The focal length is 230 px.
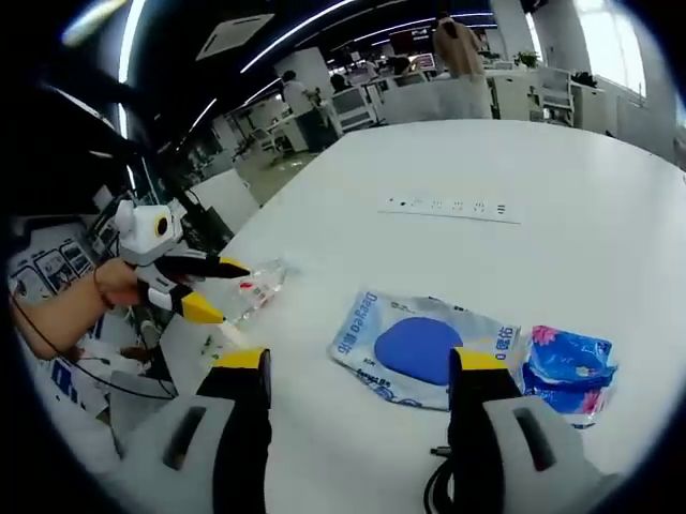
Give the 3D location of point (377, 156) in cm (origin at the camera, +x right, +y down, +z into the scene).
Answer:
(7.2, -29.8, 68.2)

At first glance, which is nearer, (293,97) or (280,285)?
(280,285)

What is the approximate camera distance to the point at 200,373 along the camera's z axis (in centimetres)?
32.1

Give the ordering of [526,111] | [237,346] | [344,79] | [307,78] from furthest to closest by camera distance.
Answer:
[307,78]
[344,79]
[526,111]
[237,346]

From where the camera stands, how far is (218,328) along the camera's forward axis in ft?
0.982

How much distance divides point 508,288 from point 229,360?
30.7cm

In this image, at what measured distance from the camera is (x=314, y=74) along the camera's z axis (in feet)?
13.112

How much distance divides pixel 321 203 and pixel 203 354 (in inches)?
17.85

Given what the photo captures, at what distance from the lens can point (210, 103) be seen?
3.717m

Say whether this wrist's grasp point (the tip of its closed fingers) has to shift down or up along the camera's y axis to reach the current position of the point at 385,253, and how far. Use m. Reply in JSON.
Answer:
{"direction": "up", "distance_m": 0.049}

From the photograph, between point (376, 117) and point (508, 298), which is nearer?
point (508, 298)

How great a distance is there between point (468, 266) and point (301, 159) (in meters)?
3.987

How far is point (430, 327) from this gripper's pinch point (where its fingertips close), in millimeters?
147

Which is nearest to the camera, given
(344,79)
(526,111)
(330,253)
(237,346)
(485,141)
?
(237,346)

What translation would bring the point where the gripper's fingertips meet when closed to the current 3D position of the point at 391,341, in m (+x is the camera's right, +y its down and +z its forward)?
(0.032, 0.054, 0.125)

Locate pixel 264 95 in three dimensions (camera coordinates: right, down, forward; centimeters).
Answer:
(-220.7, -372.7, 421.7)

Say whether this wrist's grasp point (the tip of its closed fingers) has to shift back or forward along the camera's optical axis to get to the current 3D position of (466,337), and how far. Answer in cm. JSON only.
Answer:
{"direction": "forward", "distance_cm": 9.2}

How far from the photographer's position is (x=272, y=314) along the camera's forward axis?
1.215ft

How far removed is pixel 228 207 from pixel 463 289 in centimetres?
217.6

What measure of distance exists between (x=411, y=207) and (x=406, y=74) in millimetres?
2411

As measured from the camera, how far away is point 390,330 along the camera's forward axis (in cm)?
26.3

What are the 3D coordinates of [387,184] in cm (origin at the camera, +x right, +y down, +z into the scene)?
(7.8, -15.8, 53.2)

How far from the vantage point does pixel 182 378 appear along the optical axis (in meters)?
0.321

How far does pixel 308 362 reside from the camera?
0.924 ft

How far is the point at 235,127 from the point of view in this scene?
14.471 feet

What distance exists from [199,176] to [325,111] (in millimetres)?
3277
